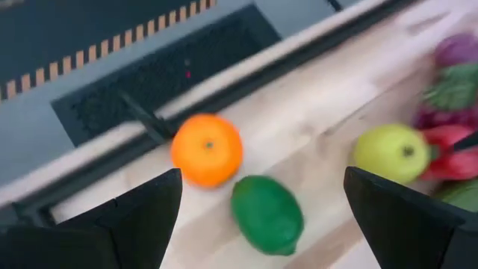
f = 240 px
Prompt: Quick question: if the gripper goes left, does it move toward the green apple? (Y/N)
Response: N.

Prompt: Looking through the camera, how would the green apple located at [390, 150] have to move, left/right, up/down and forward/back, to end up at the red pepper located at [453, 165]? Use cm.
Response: 8.0 centimeters to the right, 1.8 centimeters down and 1.3 centimeters forward.

